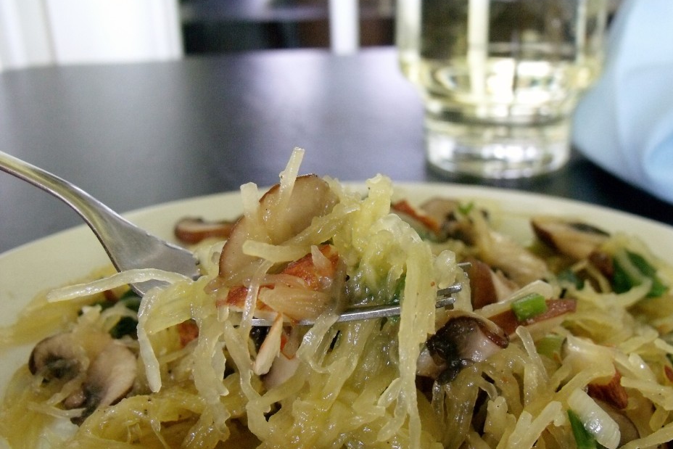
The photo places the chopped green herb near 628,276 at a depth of 30 cm.
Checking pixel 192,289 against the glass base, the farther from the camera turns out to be the glass base.
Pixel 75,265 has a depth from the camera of 29 cm.
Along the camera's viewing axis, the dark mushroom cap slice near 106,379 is 25 cm out.
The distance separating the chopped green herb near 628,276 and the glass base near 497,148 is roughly 13 cm.
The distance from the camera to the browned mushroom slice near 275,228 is 23 cm.
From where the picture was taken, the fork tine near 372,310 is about 23 cm away.
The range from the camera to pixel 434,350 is 23 cm.
